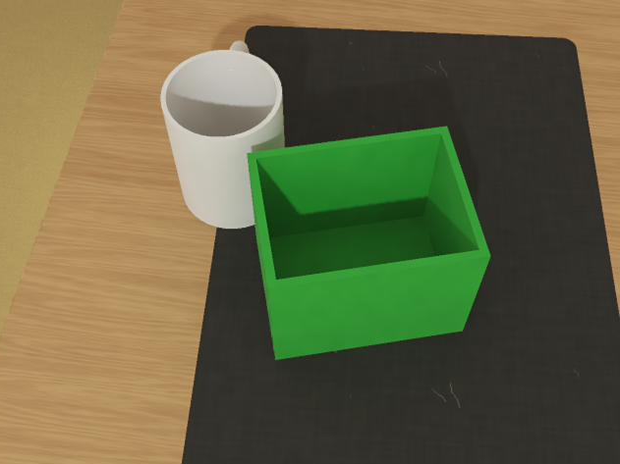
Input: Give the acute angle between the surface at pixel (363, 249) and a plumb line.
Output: 90°
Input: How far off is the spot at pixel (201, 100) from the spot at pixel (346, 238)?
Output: 13.4 cm
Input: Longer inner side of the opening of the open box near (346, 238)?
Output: 11.0 cm
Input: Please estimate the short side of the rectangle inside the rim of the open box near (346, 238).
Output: 8.1 cm
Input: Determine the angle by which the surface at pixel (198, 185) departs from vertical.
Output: 0°
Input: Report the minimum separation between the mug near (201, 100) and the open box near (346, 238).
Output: 1.0 cm
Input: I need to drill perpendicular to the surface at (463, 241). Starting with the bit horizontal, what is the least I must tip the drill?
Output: 0°
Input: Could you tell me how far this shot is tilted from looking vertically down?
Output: 32°
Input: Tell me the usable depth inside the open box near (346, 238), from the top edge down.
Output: 8.9 cm
